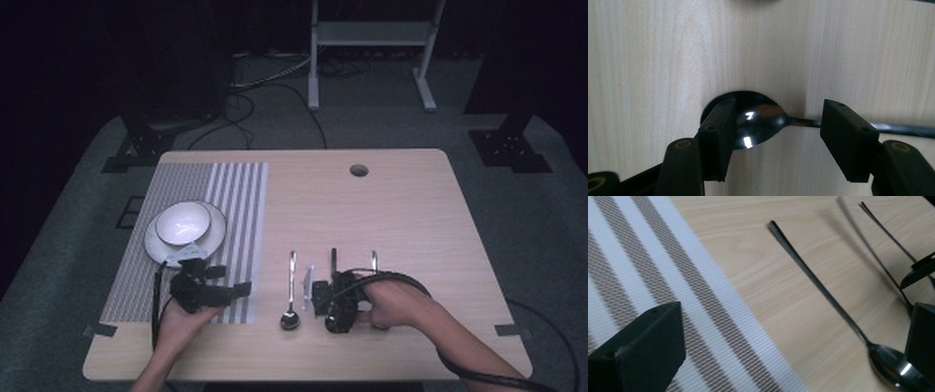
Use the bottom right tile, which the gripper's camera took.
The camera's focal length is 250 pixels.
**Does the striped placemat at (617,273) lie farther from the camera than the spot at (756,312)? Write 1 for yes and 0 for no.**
0

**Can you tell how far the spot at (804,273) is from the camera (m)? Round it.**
0.21 m

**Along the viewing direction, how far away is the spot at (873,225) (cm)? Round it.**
32 cm

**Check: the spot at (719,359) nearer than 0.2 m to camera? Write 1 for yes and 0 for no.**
1

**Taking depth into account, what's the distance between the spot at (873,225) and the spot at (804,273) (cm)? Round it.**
17 cm

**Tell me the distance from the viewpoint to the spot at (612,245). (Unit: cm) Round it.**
15 cm

